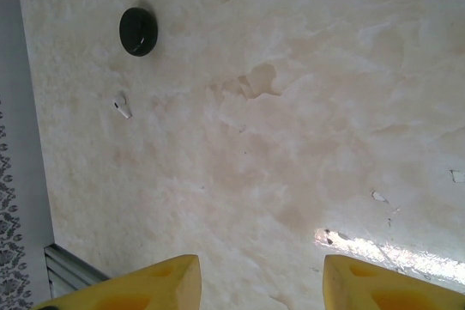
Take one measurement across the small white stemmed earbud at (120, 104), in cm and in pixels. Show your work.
True span ~ 3.0 cm
Edges: (115, 96), (129, 116)
Apparent span = sqrt((129 - 115)**2 + (116 - 96)**2) = 24 px
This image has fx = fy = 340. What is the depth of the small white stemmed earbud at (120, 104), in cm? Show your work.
Distance = focal length * true span / apparent span = 340 * 3.0 / 24 = 42.5 cm
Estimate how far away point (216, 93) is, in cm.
31.0
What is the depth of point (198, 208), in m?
0.352
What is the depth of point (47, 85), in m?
0.552
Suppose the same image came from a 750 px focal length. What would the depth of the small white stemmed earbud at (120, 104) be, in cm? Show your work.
Distance = focal length * true span / apparent span = 750 * 3.0 / 24 = 93.8 cm
